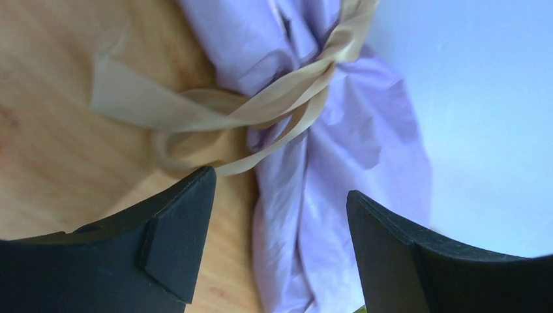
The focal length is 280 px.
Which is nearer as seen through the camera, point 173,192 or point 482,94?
point 173,192

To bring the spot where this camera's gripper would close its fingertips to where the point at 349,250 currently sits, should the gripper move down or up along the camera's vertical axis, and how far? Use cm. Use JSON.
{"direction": "down", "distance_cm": 4.8}

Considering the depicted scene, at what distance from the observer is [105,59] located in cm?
11.3

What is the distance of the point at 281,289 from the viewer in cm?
21.0

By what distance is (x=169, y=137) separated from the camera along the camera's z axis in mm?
143

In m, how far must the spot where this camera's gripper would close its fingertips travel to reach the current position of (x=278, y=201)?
0.039

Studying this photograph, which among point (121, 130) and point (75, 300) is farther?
point (121, 130)

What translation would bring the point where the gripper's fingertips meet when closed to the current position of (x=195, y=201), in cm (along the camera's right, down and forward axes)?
(-3.5, -0.1, -3.3)

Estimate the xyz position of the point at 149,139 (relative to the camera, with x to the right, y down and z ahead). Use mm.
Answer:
(-67, -10, 141)

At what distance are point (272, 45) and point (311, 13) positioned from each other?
0.042 m

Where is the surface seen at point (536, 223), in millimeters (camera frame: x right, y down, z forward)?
(337, 85, 367)

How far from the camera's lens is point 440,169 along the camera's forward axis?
1.248ft

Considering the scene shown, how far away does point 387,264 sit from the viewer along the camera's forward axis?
0.299 ft

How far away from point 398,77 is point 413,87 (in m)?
0.077

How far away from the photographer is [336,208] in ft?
0.639

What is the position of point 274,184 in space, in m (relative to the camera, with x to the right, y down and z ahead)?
(-0.004, 0.017, 0.183)

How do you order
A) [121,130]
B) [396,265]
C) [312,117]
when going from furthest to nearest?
[312,117] → [121,130] → [396,265]

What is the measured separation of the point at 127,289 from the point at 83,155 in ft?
0.263

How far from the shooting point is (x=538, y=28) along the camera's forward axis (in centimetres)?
20.0

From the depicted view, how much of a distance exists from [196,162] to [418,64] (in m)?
0.233

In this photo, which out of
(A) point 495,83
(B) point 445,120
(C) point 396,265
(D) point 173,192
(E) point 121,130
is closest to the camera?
(C) point 396,265

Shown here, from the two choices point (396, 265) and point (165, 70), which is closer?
point (396, 265)

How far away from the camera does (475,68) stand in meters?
0.246

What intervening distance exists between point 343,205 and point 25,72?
0.571 feet

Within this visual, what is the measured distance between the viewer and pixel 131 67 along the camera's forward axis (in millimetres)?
123

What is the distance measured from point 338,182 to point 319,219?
3.0cm

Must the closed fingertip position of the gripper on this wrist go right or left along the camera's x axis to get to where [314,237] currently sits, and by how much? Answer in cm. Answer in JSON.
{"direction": "right", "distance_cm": 2.4}
